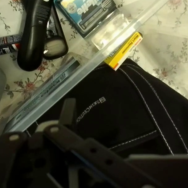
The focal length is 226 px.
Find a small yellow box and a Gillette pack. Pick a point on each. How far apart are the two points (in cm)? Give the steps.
Small yellow box: at (124, 51), depth ≈ 46.4 cm
Gillette pack: at (87, 2), depth ≈ 45.5 cm
Offset across the image ≈ 12.2 cm
Depth offset = 46.4 − 45.5 = 0.9 cm
Total distance = √(offset across the image² + depth offset²) = √(12.2² + 0.9²) = 12.2 cm
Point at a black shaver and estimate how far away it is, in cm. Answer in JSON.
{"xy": [37, 21], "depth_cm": 43.1}
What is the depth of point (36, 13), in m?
0.427
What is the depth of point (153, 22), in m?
0.540
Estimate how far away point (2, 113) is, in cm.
52.4
